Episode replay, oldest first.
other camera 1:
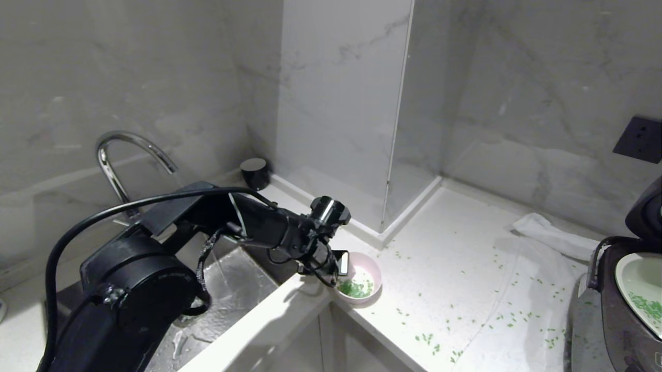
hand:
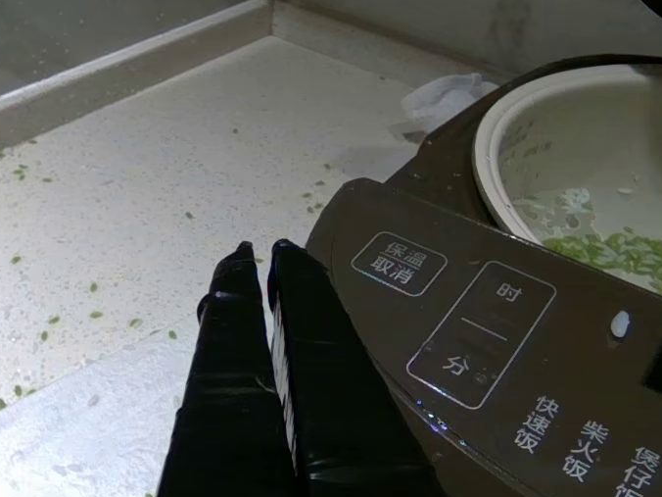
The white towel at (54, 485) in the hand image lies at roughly 0.275 metres from the camera.
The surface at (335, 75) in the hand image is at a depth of 0.597 metres.
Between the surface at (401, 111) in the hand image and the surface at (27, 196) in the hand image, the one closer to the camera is the surface at (27, 196) in the hand image.
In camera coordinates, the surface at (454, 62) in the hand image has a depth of 0.639 metres.
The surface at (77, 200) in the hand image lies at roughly 0.430 metres from the camera.
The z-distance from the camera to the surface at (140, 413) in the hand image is 0.310 metres.
